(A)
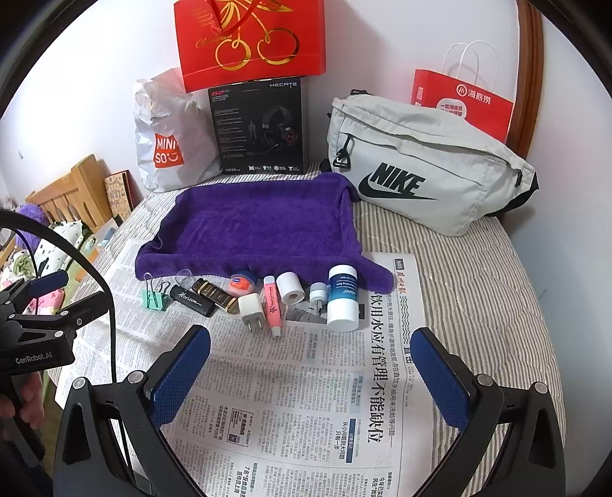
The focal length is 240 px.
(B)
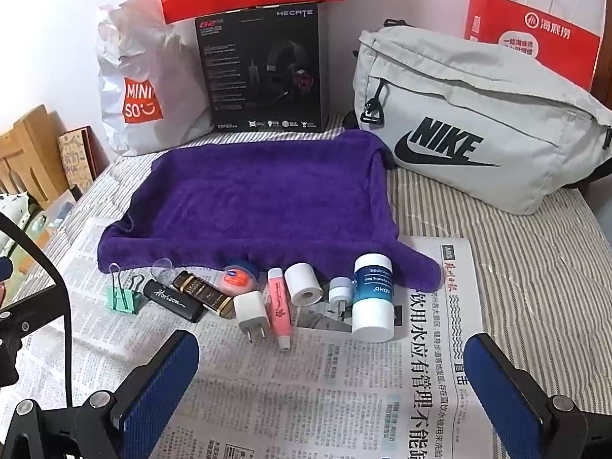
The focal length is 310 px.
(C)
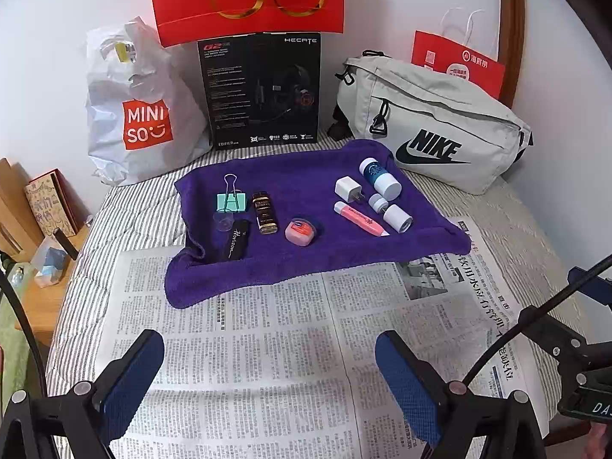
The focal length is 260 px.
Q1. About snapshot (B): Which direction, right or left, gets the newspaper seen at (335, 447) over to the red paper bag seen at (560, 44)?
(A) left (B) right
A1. B

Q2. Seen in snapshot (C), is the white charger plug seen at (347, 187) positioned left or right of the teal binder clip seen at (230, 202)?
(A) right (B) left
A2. A

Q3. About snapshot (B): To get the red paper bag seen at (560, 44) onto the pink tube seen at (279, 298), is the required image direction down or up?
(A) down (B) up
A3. A

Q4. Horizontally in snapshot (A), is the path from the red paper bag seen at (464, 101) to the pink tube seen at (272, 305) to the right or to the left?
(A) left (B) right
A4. A

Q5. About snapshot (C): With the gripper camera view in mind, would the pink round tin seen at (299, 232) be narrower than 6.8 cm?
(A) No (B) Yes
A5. B

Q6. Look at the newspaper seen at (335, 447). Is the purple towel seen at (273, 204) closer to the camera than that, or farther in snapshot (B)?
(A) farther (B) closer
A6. A

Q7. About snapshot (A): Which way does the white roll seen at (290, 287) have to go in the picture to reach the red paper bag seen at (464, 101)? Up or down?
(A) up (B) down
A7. A

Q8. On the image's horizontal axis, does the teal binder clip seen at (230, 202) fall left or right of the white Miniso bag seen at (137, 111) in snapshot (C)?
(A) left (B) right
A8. B

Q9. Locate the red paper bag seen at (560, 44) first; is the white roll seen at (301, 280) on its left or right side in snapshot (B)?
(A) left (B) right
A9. A

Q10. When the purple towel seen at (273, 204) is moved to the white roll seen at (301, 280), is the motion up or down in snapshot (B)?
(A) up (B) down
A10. B

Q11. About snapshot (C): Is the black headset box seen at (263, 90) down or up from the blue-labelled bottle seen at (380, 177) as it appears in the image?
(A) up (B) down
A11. A

